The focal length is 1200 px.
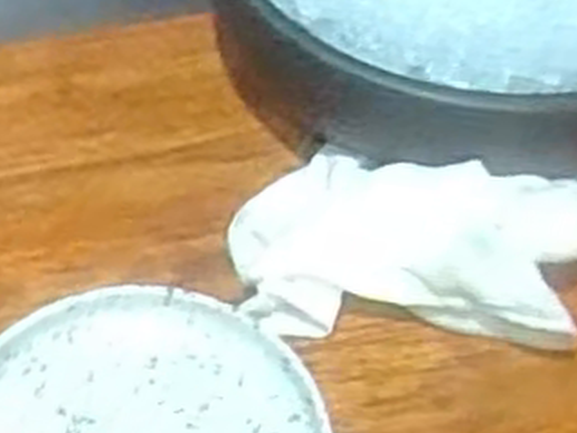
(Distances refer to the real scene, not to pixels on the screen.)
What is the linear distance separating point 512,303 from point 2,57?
10.27 inches

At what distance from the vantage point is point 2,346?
443 mm

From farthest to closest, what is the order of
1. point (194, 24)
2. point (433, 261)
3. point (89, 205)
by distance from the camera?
point (194, 24)
point (89, 205)
point (433, 261)

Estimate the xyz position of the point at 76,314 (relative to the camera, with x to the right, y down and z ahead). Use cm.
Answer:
(-8.1, 3.8, 45.6)

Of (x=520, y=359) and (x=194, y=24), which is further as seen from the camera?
(x=194, y=24)

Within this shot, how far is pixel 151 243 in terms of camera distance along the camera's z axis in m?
0.498

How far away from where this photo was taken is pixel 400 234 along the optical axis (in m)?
0.464

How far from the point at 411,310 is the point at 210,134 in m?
0.127

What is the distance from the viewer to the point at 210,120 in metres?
0.541

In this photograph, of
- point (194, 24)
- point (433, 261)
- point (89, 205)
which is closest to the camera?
point (433, 261)

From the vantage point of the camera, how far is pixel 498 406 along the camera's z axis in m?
0.456

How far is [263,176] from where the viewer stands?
52.0cm

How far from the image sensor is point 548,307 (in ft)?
1.482

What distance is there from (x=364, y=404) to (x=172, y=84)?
0.596 ft

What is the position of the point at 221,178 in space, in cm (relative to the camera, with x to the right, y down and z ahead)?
(-2.9, -1.6, 52.0)

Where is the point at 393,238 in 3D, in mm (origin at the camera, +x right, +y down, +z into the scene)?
(40, 8, 464)

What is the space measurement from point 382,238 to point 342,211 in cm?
2.2

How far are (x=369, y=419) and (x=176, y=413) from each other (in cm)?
7.3

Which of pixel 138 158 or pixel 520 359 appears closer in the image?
pixel 520 359

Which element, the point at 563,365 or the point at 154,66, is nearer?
the point at 563,365

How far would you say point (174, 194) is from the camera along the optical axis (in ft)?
1.691

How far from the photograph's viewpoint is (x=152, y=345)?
45.4 centimetres

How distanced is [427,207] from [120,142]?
0.482 feet
